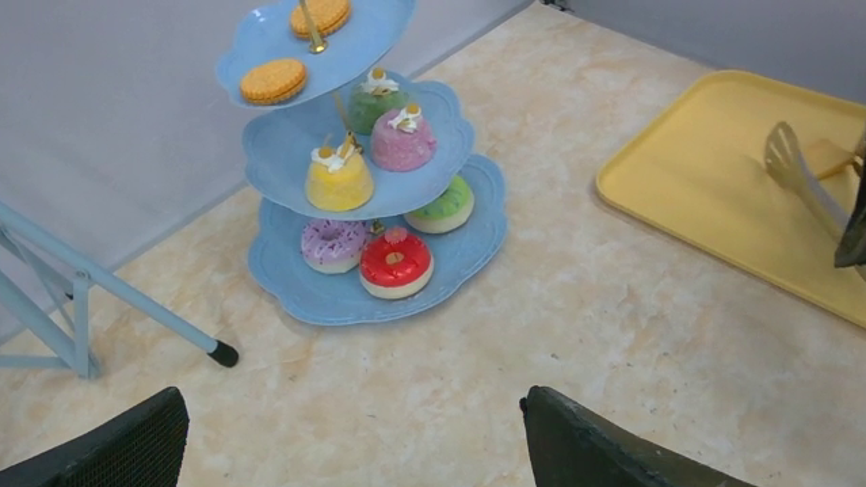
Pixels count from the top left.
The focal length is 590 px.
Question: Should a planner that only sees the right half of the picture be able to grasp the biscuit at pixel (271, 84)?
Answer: No.

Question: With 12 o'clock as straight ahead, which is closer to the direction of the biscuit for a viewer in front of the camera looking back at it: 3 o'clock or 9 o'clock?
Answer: 3 o'clock.

